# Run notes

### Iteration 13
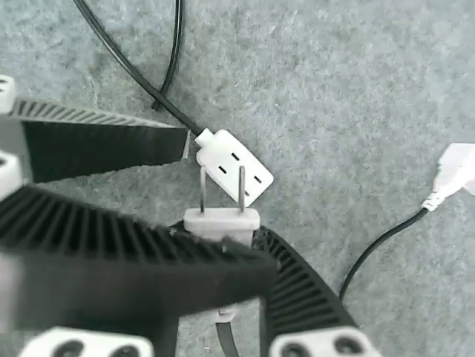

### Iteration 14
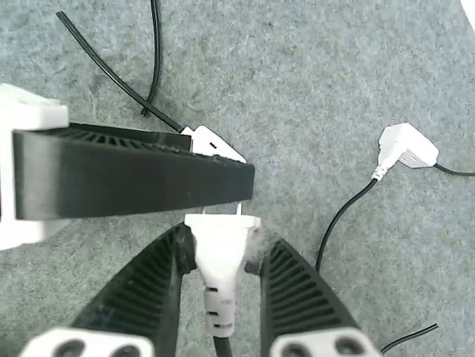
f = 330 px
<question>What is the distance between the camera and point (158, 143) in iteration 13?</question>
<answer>12.8 centimeters</answer>
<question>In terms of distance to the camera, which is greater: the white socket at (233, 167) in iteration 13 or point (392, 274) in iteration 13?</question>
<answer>point (392, 274) in iteration 13</answer>
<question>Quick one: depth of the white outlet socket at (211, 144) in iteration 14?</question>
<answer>27.1 centimeters</answer>
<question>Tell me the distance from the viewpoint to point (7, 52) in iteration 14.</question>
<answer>24.8 centimeters</answer>
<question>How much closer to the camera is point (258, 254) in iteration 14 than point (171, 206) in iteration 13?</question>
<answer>12.0 centimeters</answer>
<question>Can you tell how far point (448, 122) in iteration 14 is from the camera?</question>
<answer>36.1 centimeters</answer>
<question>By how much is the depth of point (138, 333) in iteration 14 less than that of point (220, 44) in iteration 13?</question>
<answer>14.4 centimeters</answer>
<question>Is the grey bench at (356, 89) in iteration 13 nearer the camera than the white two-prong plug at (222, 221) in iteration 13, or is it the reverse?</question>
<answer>the white two-prong plug</answer>
